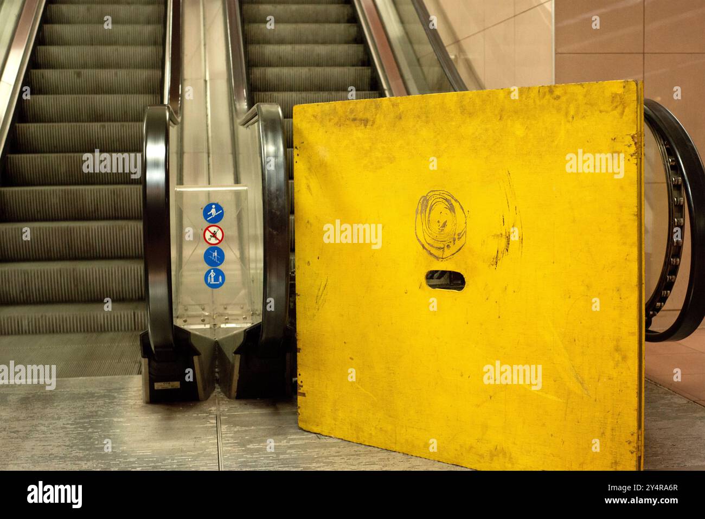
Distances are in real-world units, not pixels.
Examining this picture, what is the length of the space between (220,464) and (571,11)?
11.8 ft

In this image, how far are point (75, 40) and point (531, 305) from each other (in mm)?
5692

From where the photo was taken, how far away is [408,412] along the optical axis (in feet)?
8.83

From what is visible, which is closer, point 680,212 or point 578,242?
point 578,242

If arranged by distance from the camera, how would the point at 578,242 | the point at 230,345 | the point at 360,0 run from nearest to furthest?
the point at 578,242, the point at 230,345, the point at 360,0

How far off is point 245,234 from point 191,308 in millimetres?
488

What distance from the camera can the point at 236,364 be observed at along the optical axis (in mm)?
3273

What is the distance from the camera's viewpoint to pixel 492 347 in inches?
98.7

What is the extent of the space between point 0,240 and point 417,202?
3.42 metres

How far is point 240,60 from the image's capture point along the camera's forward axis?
18.9ft

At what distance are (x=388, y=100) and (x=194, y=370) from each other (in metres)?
1.59

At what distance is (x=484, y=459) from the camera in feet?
8.37

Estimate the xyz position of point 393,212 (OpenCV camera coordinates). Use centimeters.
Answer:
(16, -19, 268)

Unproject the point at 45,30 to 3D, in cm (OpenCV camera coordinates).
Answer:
(-291, -217, 650)

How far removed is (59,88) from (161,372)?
3839 millimetres

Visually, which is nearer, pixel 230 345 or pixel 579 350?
pixel 579 350

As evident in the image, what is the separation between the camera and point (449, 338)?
259 centimetres

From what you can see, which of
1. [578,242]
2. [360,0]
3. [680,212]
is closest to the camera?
[578,242]

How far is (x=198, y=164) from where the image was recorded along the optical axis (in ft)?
14.9

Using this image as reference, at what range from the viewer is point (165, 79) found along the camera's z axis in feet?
17.8

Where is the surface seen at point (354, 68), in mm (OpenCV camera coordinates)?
(17, -1721, 6164)

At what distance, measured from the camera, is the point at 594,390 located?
2387 millimetres

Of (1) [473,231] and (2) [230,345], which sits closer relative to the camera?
(1) [473,231]
